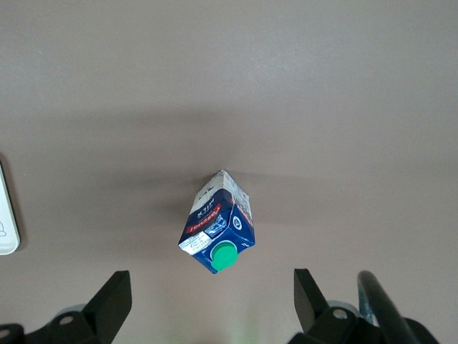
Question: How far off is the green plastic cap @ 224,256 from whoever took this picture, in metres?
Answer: I'd say 0.342m.

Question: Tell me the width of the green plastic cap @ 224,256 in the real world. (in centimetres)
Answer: 3.4cm

